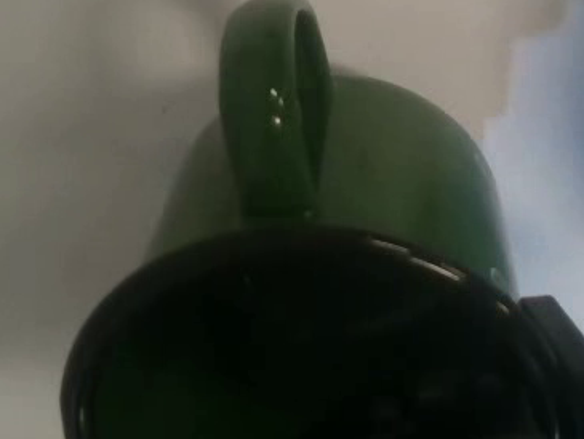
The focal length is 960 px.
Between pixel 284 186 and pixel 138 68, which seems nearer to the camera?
pixel 284 186

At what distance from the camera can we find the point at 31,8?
0.233 m

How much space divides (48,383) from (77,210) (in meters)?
0.056

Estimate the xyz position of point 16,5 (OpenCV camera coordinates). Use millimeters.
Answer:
(-65, -51, 233)

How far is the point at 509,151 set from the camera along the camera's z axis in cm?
24.0

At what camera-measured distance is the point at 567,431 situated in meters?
0.148

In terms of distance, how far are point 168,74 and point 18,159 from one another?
0.046 metres

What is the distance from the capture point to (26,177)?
0.252 metres

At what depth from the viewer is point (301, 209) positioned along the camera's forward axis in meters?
0.147

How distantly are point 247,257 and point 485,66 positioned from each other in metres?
0.110

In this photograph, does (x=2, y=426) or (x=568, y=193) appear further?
(x=2, y=426)

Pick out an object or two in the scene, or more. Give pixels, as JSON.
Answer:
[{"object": "green mug", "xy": [375, 173]}]

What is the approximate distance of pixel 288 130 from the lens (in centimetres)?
14.5

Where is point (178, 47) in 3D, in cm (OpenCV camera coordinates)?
(-2.7, -4.2, 23.4)

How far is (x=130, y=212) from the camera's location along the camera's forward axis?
254 millimetres

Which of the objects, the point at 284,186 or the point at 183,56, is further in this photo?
the point at 183,56

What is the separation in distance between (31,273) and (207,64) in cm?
7.6

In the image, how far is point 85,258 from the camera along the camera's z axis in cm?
26.1
